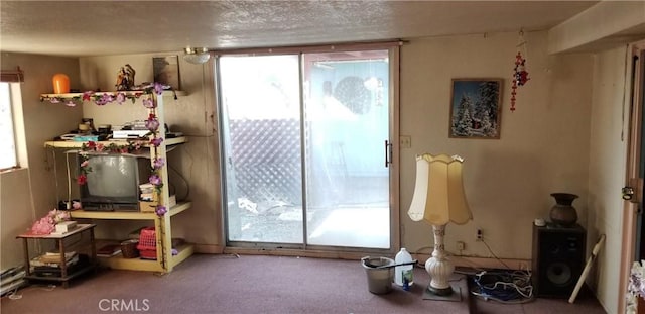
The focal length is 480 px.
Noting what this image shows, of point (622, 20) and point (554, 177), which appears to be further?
point (554, 177)

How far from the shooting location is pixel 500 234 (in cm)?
403

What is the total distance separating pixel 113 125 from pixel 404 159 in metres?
2.86

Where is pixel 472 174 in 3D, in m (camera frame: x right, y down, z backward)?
(1.27, 0.14, -4.02)

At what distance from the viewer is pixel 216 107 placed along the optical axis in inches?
177

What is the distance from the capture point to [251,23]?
290cm

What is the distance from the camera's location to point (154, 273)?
4156 mm

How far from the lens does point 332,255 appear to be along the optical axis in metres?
4.42

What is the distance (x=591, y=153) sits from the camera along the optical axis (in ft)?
12.3

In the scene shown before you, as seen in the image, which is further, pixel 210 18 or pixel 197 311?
pixel 197 311

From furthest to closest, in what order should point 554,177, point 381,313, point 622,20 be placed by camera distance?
point 554,177
point 381,313
point 622,20

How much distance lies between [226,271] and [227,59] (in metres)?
1.95

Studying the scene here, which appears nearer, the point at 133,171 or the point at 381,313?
the point at 381,313

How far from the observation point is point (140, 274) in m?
4.16

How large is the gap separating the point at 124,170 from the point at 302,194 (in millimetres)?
1621

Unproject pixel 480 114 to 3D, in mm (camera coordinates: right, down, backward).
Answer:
(1304, -350, -3934)

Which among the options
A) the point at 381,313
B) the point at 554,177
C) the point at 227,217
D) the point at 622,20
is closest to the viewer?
the point at 622,20

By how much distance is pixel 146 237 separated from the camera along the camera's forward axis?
425 centimetres

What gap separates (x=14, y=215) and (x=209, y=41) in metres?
2.26

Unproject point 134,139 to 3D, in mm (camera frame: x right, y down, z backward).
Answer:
(-1616, -147, -4090)

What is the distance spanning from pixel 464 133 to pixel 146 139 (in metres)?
2.69

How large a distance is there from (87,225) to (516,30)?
3960mm

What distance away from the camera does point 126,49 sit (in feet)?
14.0
